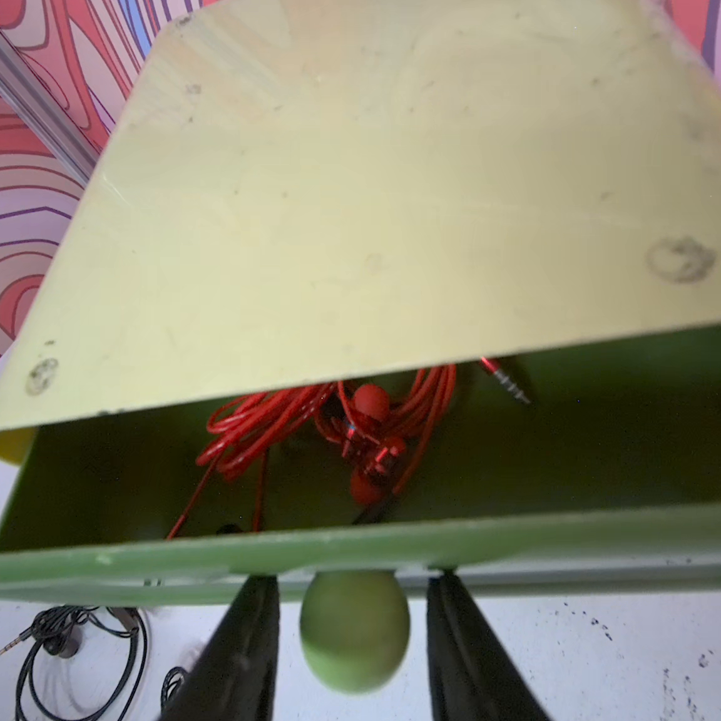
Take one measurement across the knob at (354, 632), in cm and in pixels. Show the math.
Actual size ≈ 2.2 cm
Edge pixels: (300, 632), (409, 632)
Size in the image = 409 - 300 = 109 px
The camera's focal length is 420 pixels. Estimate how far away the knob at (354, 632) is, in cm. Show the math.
Depth = focal length * actual size / size in the image = 420 * 2.2 / 109 = 8.5 cm
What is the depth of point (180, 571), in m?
0.075
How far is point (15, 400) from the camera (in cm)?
10.5
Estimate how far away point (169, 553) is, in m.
0.070
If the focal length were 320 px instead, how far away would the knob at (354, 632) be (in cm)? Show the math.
Depth = focal length * actual size / size in the image = 320 * 2.2 / 109 = 6.5 cm
